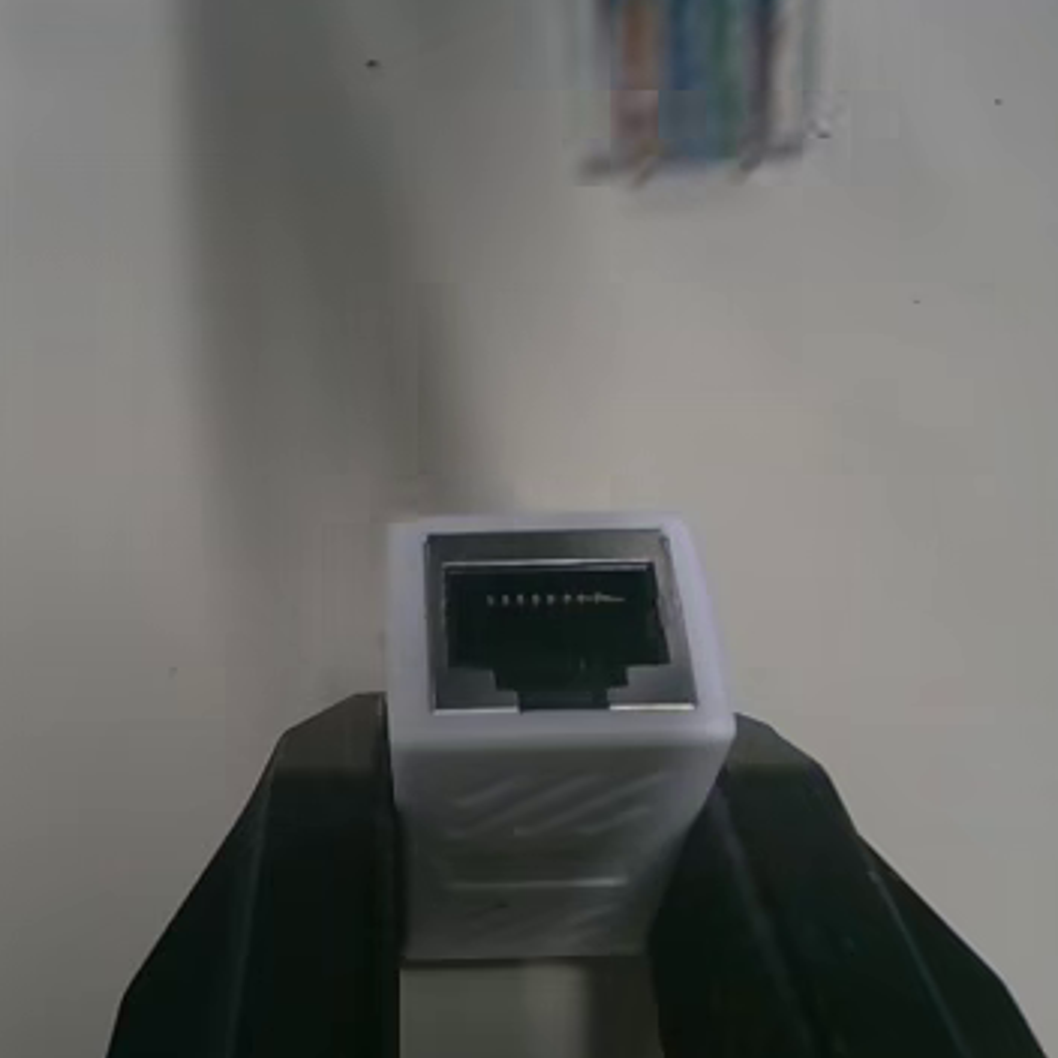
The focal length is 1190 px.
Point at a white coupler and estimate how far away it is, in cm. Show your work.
Pixel: (548, 722)
Edge pixels: (393, 741), (736, 733)
Apparent span = √((736 - 393)² + (741 - 733)²) = 343 px
Actual span ≈ 2.1 cm
Distance from the camera = focal length · actual span / apparent span = 1190 · 2.1 / 343 = 7.3 cm
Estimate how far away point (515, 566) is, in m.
0.079
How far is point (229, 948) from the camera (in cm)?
6.7
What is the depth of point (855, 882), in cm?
7.0
